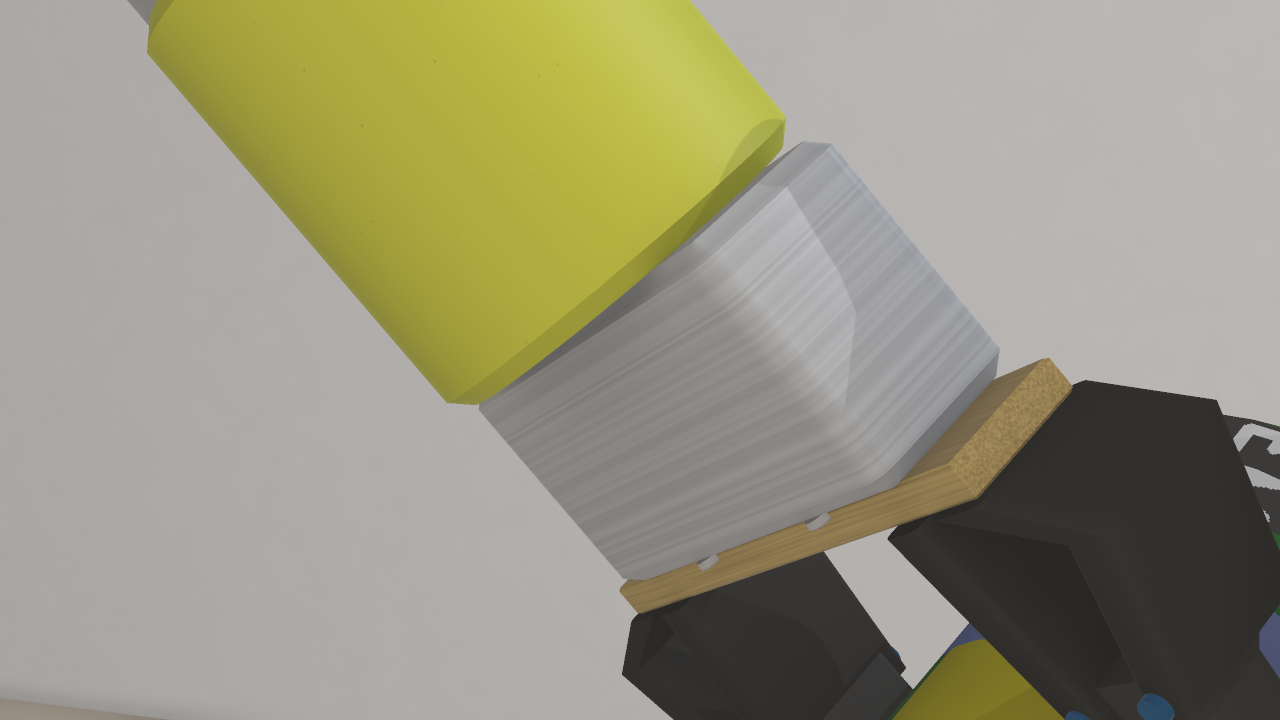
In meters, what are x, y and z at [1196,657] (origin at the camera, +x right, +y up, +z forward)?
(0.070, -0.037, 0.255)

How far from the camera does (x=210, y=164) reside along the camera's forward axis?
3.366 m

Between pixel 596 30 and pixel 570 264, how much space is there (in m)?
0.032

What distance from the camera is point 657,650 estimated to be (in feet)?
1.174

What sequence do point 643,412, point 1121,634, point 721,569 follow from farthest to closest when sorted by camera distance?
point 721,569 > point 643,412 > point 1121,634

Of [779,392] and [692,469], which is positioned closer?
[779,392]

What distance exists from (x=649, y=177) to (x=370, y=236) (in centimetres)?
4.0

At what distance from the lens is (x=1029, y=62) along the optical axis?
112.99 inches

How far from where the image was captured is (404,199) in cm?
27.4

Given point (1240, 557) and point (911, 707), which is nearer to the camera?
point (1240, 557)

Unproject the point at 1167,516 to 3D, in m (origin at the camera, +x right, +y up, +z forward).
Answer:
(0.065, -0.019, 0.250)

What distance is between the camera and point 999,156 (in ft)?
9.519

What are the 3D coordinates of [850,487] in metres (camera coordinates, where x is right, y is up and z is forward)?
(0.028, -0.017, 0.271)

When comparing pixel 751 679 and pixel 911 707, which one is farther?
pixel 751 679

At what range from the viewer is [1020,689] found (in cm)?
29.6

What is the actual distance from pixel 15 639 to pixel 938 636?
168.0 centimetres

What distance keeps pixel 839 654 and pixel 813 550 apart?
55 mm

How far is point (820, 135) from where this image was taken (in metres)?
2.991

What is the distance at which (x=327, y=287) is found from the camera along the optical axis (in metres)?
3.316

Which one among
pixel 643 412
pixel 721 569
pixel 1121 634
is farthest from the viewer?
pixel 721 569

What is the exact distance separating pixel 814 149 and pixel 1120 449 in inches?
2.28

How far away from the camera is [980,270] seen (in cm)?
293.2

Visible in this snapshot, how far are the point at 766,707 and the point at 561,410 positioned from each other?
0.210 feet
